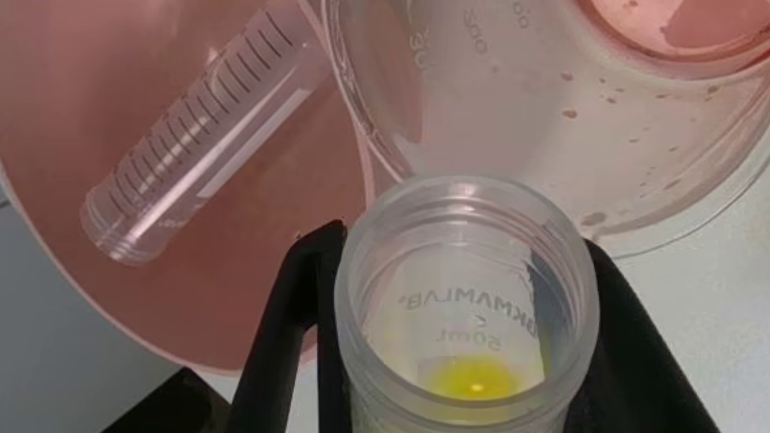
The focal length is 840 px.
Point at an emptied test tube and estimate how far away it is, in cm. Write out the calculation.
Position in the image: (264, 73)
Edge pixels: (174, 102), (242, 165)
Size in the image = √((242 - 174)² + (165 - 102)²) = 93 px
Physical size ≈ 2.8 cm
Distance = focal length × physical size / size in the image = 840 × 2.8 / 93 = 25.3 cm
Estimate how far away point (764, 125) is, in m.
0.125
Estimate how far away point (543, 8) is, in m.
0.237
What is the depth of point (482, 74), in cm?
25.9
